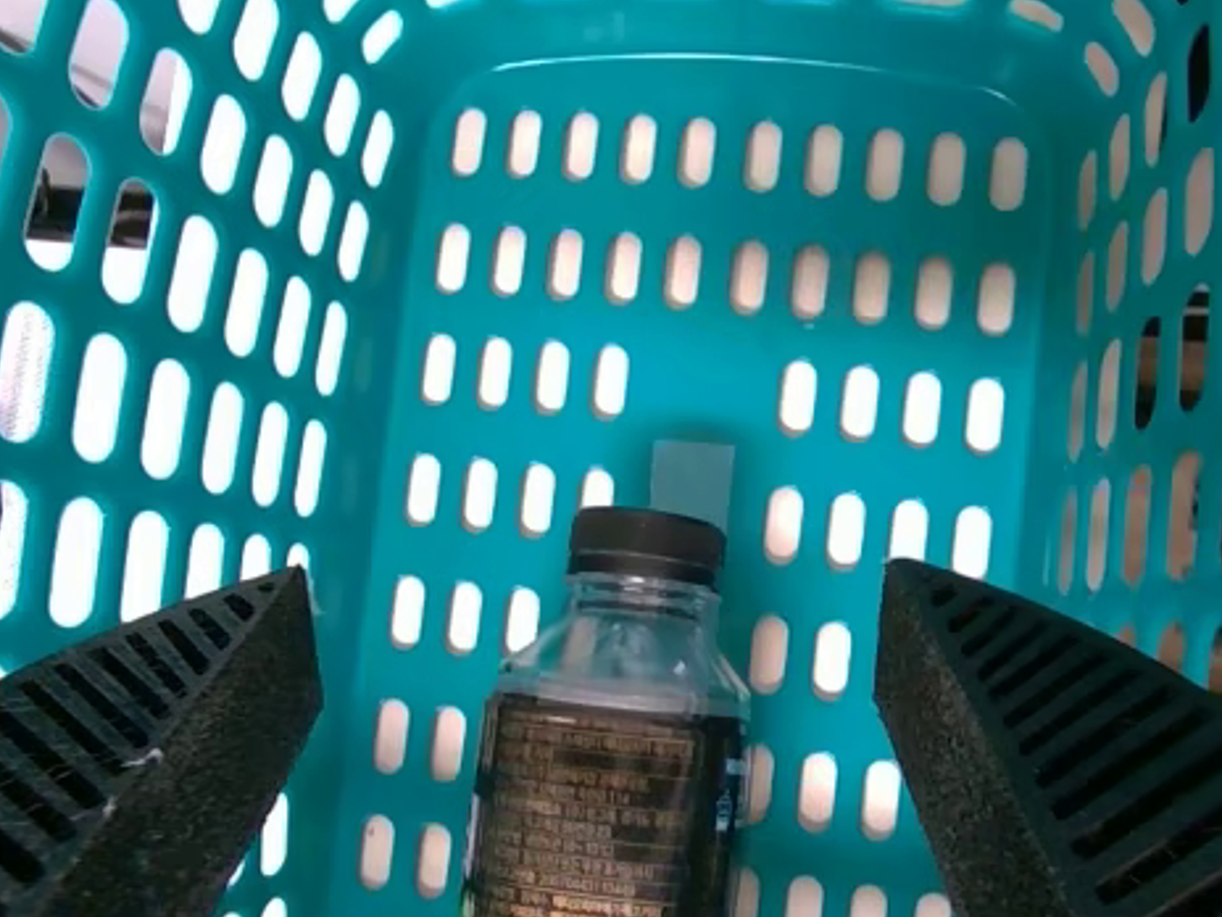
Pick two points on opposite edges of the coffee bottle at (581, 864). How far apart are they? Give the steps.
Physical span ~ 6.1 cm
Opposite edges: (468, 849), (726, 883)
Span in the image = sqrt((726 - 468)**2 + (883 - 849)**2) = 260 px
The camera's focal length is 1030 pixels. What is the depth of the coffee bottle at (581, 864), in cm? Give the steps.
Distance = focal length * physical span / span in the image = 1030 * 6.1 / 260 = 24.2 cm
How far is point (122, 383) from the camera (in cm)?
21.9
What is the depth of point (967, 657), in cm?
11.0
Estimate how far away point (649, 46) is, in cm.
31.0
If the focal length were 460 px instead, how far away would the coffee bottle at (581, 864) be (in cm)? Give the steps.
Distance = focal length * physical span / span in the image = 460 * 6.1 / 260 = 10.8 cm
